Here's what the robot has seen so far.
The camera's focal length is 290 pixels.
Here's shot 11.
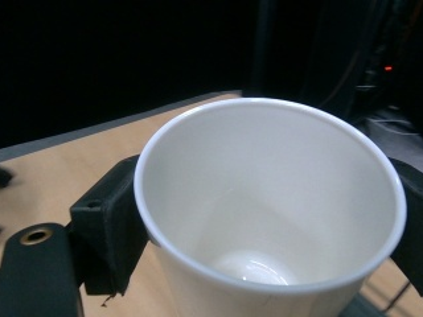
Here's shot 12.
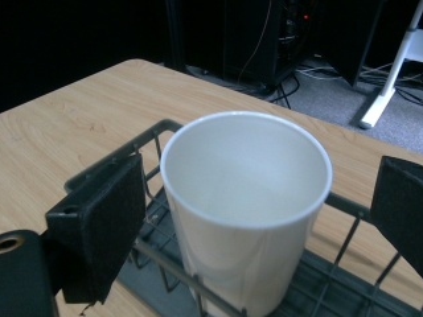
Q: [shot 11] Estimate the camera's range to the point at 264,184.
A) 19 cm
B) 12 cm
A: B) 12 cm
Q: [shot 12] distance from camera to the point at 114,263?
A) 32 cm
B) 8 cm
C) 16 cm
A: B) 8 cm
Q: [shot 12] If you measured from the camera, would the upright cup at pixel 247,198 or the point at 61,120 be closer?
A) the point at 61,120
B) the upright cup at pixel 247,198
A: B) the upright cup at pixel 247,198
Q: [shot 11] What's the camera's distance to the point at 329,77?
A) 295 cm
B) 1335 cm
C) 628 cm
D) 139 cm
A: D) 139 cm
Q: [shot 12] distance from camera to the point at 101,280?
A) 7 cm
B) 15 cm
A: A) 7 cm
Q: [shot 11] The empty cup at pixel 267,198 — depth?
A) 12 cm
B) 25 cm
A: A) 12 cm
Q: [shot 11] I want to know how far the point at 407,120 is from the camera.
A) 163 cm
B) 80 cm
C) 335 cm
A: A) 163 cm
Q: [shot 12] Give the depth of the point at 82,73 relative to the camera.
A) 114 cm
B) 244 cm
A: A) 114 cm
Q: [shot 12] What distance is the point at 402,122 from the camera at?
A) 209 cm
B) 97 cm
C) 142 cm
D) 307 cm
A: C) 142 cm
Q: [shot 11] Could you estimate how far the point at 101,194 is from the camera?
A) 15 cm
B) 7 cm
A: B) 7 cm
